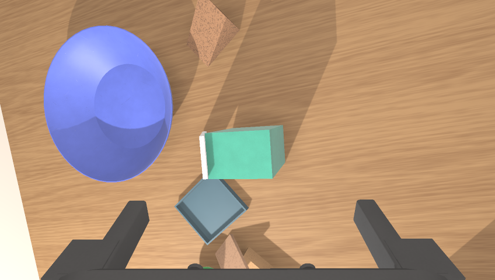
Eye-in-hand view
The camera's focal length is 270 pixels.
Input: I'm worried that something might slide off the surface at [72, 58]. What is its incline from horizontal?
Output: 54°
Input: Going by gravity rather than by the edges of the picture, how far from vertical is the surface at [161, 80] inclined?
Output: 44°
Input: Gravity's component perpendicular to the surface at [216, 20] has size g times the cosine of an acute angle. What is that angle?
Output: 38°
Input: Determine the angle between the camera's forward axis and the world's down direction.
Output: 17°
